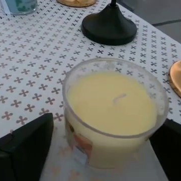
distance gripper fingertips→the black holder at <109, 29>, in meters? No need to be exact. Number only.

0.11

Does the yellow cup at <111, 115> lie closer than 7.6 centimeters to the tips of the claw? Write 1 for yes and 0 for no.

1

